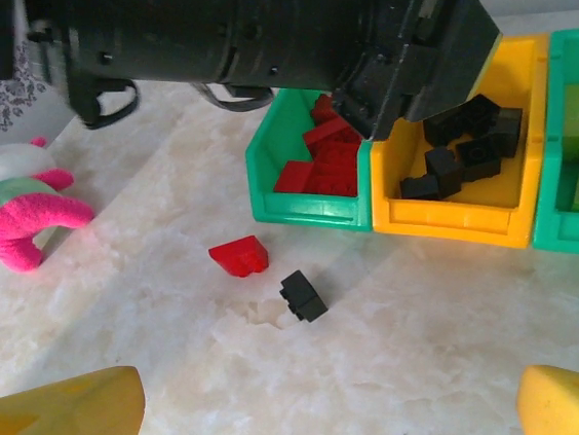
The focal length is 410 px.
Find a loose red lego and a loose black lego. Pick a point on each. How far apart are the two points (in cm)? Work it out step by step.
Loose red lego: at (238, 254), depth ~ 36.8 cm
Loose black lego: at (305, 296), depth ~ 32.5 cm
Offset in the image plane ~ 7.1 cm
Depth offset = 36.8 - 32.5 = 4.3 cm
Straight-line distance = sqrt(offset in the image plane**2 + depth offset**2) = sqrt(7.1**2 + 4.3**2) = 8.3 cm
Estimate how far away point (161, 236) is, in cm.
45.9
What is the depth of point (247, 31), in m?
0.137
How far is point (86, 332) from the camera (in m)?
0.414
